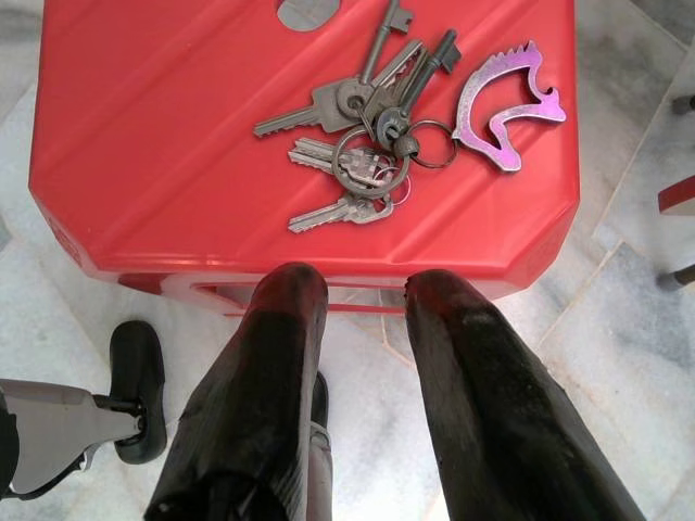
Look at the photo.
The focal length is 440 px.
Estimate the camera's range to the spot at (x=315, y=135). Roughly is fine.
approx. 20 centimeters
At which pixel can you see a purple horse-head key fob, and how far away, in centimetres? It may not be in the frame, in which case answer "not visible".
(x=502, y=103), 20 centimeters
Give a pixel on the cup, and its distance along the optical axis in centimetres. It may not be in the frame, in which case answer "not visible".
not visible
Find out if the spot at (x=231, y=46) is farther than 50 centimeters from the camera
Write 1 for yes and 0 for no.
0
